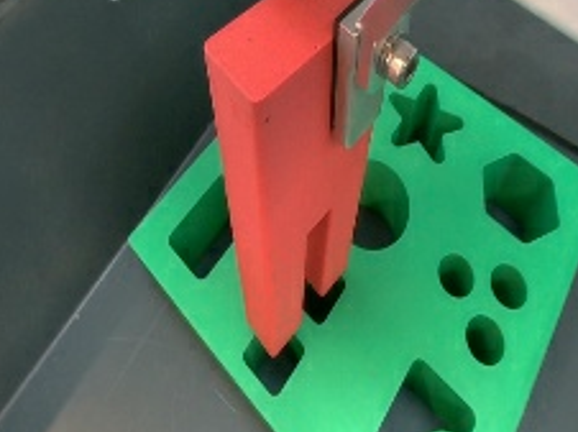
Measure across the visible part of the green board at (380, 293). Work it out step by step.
Actual size ≈ 24.0 cm
Opposite edges: (250, 398), (556, 154)
Apparent size = sqrt((556 - 250)^2 + (398 - 154)^2) = 391 px
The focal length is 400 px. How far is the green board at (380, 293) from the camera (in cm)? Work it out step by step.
Depth = focal length * actual size / apparent size = 400 * 24.0 / 391 = 24.6 cm
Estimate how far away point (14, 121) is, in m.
0.234
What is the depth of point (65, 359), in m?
0.275
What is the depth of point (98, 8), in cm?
26.1
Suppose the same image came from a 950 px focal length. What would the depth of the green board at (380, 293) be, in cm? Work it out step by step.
Depth = focal length * actual size / apparent size = 950 * 24.0 / 391 = 58.3 cm
